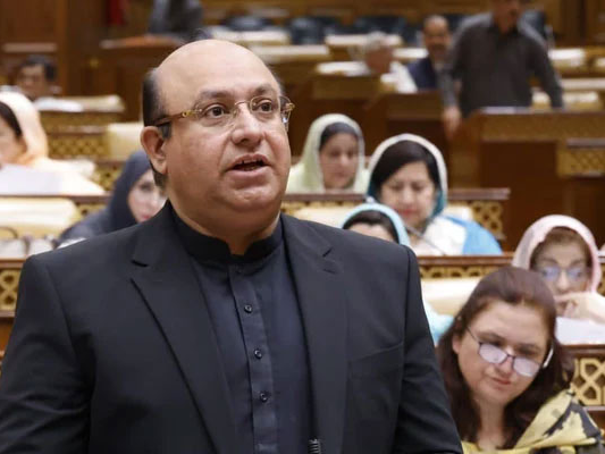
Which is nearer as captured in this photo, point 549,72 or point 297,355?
point 297,355

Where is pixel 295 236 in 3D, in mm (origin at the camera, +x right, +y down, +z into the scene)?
(-7, 10, 2705)

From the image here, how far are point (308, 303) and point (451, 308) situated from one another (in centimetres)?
433

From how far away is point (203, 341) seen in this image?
252 cm

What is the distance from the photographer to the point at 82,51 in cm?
1798

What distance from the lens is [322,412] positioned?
2502 mm

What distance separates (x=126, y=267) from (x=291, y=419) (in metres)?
0.22

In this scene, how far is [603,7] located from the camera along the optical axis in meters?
22.8

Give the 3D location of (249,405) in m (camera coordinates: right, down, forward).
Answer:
(-0.05, 0.16, 2.52)

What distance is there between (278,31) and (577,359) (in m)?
15.7

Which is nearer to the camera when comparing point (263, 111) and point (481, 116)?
point (263, 111)

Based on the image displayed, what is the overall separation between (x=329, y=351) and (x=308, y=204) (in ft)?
22.0

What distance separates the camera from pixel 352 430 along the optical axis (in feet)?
8.30

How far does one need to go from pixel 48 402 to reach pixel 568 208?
9630 mm

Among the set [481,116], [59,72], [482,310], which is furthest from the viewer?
[59,72]

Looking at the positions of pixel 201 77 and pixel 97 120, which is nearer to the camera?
pixel 201 77

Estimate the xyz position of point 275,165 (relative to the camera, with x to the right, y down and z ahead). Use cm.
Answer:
(-3, -6, 252)

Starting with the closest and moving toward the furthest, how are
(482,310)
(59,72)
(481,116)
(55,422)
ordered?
(55,422) → (482,310) → (481,116) → (59,72)

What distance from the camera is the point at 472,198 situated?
9.83 meters

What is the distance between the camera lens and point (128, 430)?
2.48m

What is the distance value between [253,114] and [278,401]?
0.27 meters

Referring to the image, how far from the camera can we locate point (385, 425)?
2570 mm

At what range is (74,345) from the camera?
8.25ft
